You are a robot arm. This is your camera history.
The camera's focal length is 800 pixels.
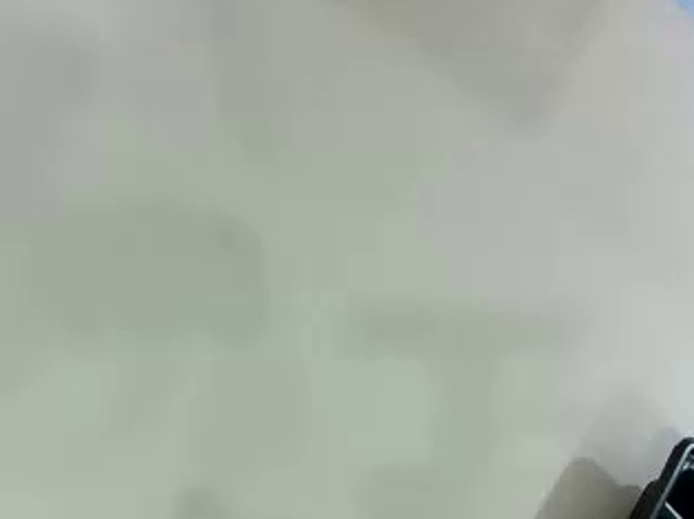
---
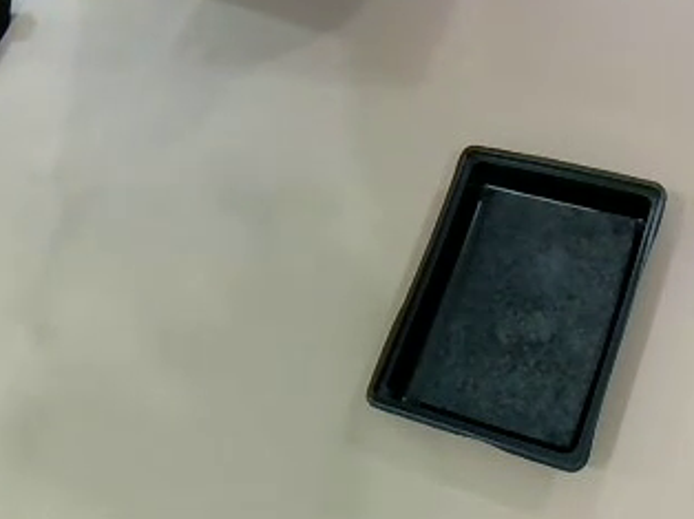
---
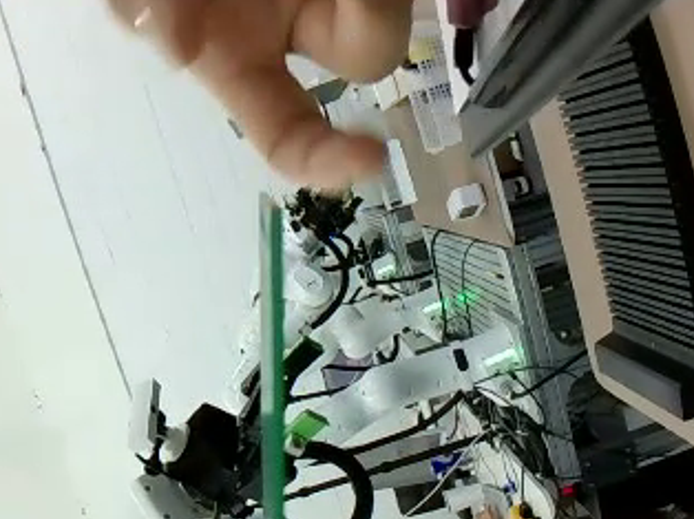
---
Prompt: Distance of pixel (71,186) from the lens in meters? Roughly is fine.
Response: Approximately 3.80 m.

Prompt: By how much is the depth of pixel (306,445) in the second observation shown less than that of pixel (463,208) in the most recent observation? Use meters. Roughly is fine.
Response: 1.26 m.

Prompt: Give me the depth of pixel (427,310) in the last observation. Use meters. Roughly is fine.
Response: Approximately 2.53 m.

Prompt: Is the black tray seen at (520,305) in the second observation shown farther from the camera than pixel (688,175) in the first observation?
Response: Yes.

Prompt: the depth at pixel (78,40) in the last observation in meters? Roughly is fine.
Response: Approximately 3.72 m.

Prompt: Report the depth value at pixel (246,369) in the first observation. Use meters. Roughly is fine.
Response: Approximately 0.25 m.

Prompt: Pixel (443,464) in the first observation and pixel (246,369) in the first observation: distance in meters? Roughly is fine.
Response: Approximately 0.07 m.

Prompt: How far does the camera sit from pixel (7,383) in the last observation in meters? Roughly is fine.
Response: Approximately 3.85 m.

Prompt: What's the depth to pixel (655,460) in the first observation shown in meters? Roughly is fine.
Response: Approximately 0.28 m.

